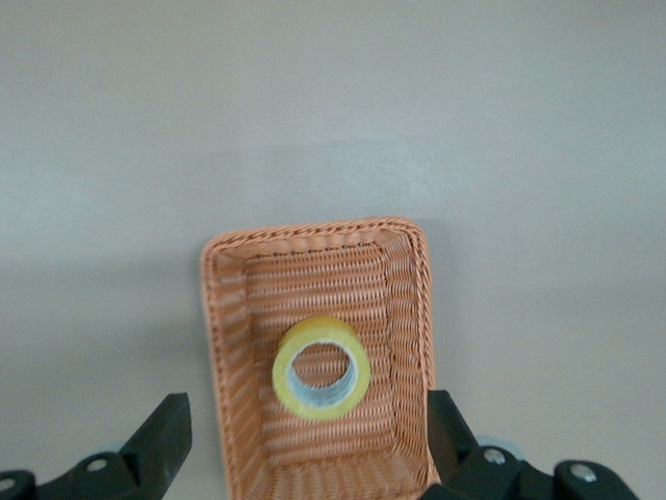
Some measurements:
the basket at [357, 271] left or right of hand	Right
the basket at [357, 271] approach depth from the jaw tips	13 inches
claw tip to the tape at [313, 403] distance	13 inches
